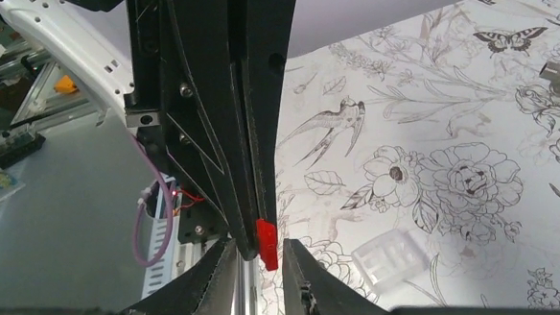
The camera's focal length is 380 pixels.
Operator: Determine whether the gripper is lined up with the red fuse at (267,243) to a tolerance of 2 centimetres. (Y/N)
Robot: Y
